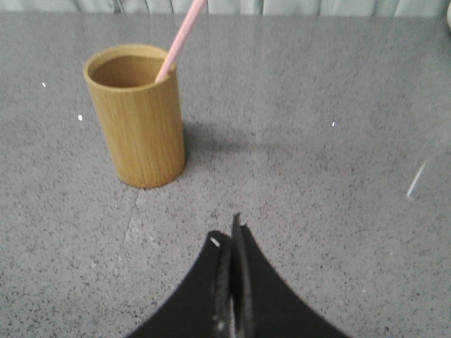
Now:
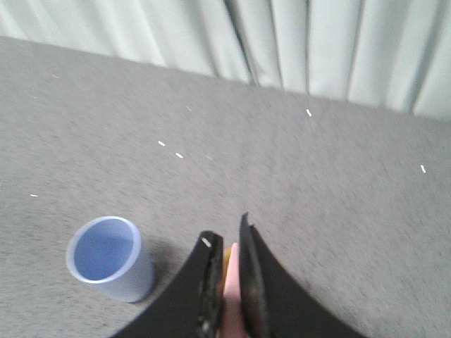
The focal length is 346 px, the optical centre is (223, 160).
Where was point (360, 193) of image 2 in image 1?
[232, 63]
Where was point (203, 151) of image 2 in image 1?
[75, 58]
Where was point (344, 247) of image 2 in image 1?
[227, 96]
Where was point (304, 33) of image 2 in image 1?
out of view
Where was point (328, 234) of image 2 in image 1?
[211, 91]
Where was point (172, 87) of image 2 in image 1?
[30, 20]
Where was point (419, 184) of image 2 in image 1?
[277, 50]
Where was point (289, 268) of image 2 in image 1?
[182, 118]
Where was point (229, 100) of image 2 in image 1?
[96, 22]
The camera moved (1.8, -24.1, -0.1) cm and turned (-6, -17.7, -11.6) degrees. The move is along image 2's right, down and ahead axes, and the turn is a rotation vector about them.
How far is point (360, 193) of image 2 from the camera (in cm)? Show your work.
Same point in image 1: (232, 63)
Lens distortion: small
Without the rotation = (232, 63) rotated by (6, 17.7, 11.6) degrees = (371, 30)
Disparity in y = 30 − 193 = -163 px
Pixels from centre = 30 − 160 = -130 px
Depth = (focal length × move down − pixels from centre × move ahead) / disparity = (346 × (-24.1) − (-130) × (-0.1)) / (-163) = (-8338.6 − 13) / (-163) = -8351.6 / (-163) = 51.2 cm
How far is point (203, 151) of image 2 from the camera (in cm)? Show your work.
Same point in image 1: (75, 58)
Lens distortion: small
Without the rotation = (75, 58) rotated by (6, 17.7, 11.6) degrees = (212, 9)
Disparity in y = 9 − 151 = -142 px
Pixels from centre = 9 − 160 = -151 px
Depth = (focal length × move down − pixels from centre × move ahead) / disparity = (346 × (-24.1) − (-151) × (-0.1)) / (-142) = (-8338.6 − 15.1) / (-142) = -8353.7 / (-142) = 58.8 cm
